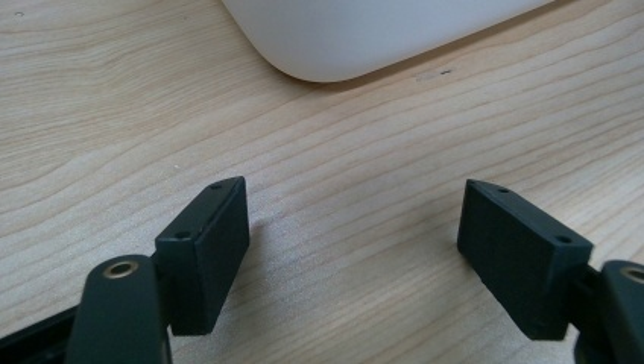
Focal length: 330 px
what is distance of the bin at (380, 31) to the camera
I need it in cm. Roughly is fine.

roughly 11 cm

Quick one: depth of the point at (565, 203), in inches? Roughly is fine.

roughly 5 in

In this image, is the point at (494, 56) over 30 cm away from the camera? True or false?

false

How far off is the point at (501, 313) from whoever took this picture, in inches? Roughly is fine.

roughly 4 in

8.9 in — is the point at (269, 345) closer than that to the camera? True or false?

true

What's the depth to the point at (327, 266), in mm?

roughly 106 mm

